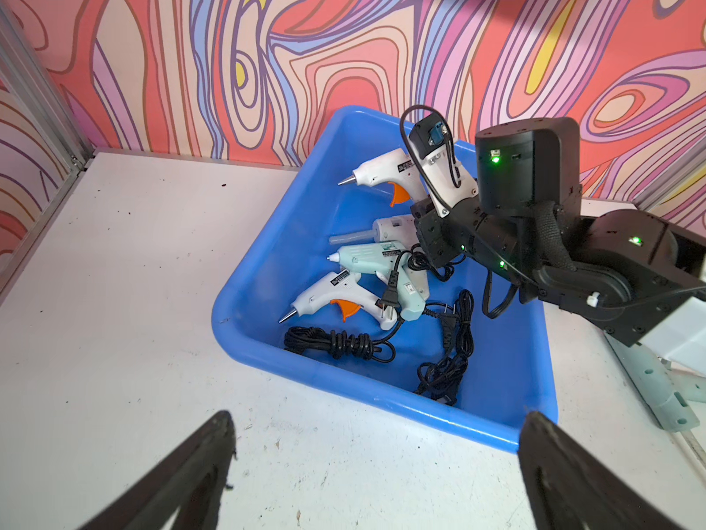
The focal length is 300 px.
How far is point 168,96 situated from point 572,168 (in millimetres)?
549

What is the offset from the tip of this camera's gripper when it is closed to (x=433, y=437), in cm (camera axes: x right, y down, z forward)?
(8.6, 13.7, 24.1)

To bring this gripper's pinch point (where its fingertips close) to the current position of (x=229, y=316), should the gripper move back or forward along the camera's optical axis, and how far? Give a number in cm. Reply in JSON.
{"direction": "forward", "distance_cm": 15.6}

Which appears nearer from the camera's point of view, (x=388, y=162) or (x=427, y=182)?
(x=427, y=182)

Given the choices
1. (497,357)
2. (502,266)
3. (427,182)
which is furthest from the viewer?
(497,357)

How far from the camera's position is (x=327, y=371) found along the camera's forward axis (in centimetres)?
23.5

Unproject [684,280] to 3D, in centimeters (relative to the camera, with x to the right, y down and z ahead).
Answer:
(20.8, 0.9, 16.8)

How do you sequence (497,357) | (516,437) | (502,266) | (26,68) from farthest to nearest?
(26,68)
(497,357)
(502,266)
(516,437)

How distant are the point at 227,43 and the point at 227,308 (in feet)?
1.24

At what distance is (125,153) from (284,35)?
1.088ft

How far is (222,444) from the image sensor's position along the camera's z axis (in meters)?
0.09

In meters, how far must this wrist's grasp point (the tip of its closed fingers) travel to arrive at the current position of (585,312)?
0.20

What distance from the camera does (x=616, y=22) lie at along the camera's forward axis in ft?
1.39

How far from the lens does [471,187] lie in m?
0.32

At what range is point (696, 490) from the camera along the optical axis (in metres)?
0.34

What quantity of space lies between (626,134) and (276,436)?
80.8 centimetres

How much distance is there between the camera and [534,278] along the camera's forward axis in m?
0.23

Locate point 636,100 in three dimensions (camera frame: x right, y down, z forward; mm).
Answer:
(537, -292, 510)

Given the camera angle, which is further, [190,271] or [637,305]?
[190,271]

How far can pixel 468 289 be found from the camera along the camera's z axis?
45.0 cm

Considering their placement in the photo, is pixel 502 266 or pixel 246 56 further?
pixel 246 56

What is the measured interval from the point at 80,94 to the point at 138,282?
298 millimetres

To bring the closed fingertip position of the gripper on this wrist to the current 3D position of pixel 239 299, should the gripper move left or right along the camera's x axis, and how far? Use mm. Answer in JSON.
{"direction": "left", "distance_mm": 104}

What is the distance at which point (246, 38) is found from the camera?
425mm

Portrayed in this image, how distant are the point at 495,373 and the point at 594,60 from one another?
523mm

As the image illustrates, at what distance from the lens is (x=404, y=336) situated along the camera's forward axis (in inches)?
15.68

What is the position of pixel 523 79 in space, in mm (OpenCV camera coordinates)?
(295, -300, 483)
